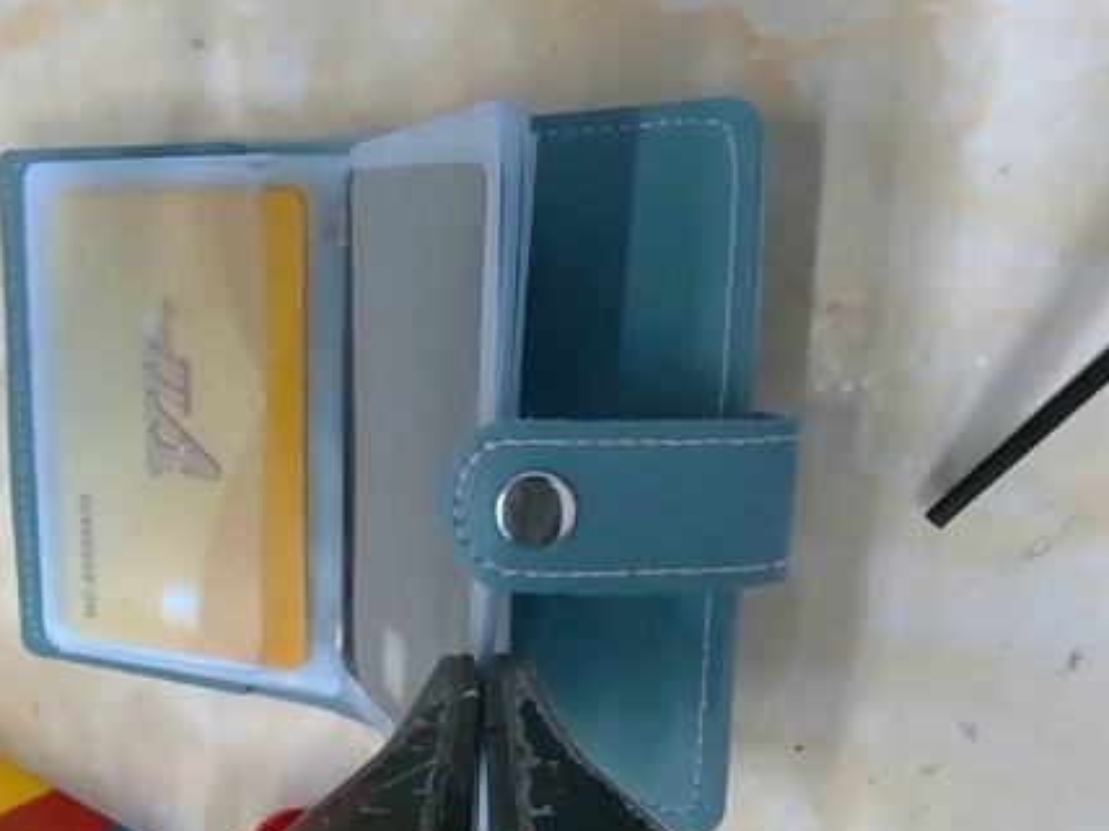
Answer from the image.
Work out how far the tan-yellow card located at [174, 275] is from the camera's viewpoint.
Approx. 200 mm
